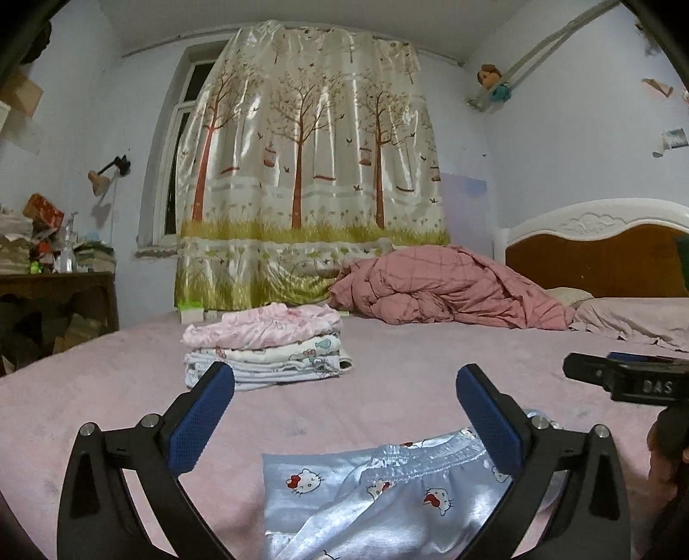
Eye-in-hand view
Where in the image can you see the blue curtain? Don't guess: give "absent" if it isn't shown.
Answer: absent
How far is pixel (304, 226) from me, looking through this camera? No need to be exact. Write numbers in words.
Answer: One hundred twenty-six centimetres.
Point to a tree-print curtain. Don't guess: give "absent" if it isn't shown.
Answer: (310, 181)
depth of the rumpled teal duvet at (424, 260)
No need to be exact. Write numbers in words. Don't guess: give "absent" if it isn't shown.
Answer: absent
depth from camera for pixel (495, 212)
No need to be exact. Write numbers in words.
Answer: One hundred fifty-six centimetres.
